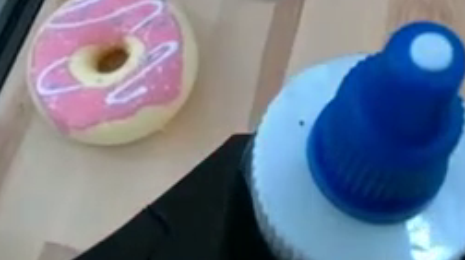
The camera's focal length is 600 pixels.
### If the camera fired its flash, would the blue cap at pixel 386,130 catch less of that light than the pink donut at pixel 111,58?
No

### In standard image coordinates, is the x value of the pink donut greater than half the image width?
No

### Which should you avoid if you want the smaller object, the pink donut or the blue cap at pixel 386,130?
The pink donut

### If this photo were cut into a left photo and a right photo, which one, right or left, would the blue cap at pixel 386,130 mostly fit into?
Right

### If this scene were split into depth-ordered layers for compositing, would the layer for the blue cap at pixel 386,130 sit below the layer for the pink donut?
No

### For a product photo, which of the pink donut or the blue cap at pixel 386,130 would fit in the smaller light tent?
The blue cap

